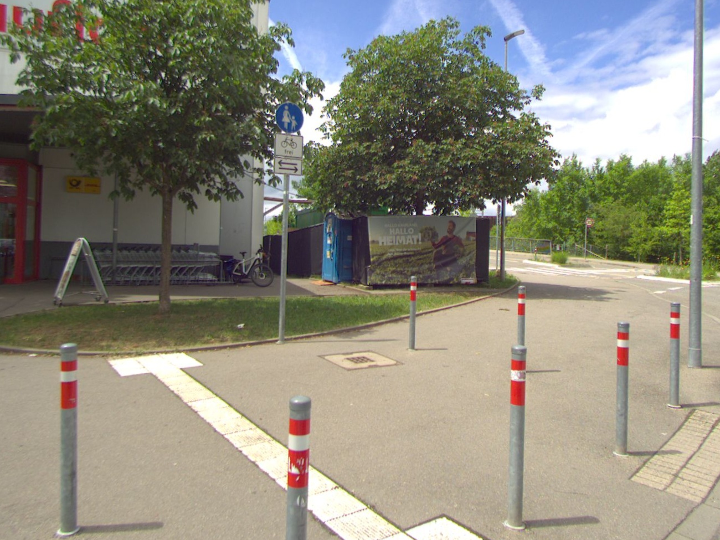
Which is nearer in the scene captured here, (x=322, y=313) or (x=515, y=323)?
(x=515, y=323)

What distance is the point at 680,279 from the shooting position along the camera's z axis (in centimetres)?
2526

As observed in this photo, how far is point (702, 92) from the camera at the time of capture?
20.8 ft

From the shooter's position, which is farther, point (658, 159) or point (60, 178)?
point (658, 159)

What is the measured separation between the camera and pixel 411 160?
14.2 meters

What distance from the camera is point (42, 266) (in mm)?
17902

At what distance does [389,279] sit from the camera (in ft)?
50.2

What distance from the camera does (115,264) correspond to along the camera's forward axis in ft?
51.6

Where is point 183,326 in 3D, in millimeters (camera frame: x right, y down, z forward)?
(-2790, 852, 8637)

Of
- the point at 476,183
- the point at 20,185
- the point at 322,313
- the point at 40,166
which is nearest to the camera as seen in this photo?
the point at 322,313

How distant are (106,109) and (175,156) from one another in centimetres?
147

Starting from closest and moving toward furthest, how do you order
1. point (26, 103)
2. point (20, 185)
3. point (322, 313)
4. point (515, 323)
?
1. point (26, 103)
2. point (515, 323)
3. point (322, 313)
4. point (20, 185)

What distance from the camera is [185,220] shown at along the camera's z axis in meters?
19.4

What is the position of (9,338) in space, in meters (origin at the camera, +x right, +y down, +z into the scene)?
(-4.96, 0.93, 7.68)

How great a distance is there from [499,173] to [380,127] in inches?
140

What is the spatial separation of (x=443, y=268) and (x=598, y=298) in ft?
13.5

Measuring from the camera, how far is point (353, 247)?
1718cm

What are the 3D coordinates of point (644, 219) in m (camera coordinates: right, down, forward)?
(20.26, -3.49, 39.69)

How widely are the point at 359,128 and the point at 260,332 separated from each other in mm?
9013

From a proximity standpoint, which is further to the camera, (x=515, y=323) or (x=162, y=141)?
(x=515, y=323)

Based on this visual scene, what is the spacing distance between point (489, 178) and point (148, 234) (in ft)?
39.1

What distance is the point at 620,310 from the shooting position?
11385 millimetres

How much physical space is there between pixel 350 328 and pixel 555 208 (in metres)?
45.3
